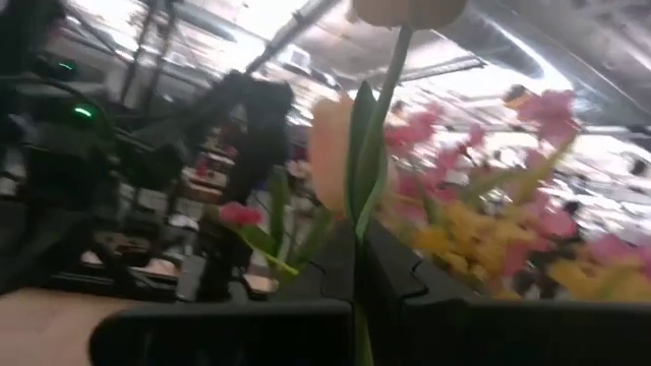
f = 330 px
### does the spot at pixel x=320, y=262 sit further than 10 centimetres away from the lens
No.

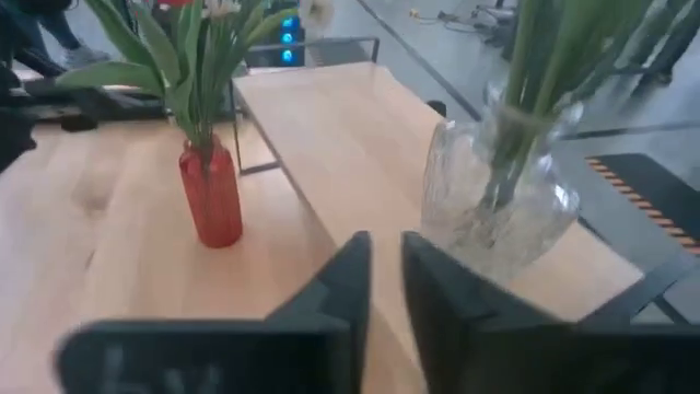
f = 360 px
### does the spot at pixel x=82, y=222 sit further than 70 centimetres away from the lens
No.

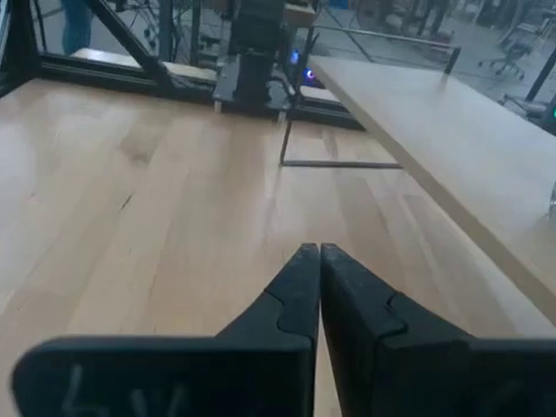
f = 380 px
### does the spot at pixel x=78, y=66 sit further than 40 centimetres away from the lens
Yes.

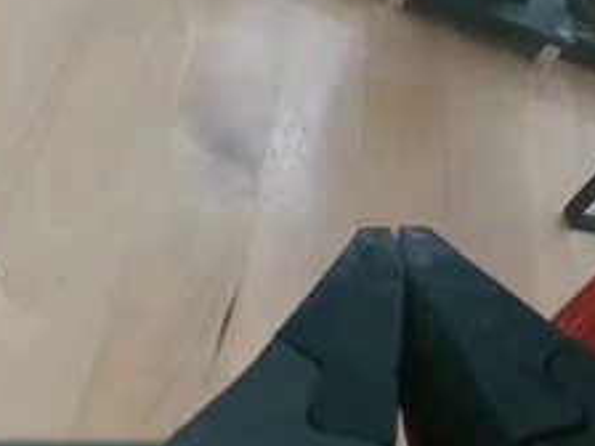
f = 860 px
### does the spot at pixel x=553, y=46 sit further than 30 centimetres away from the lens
Yes.

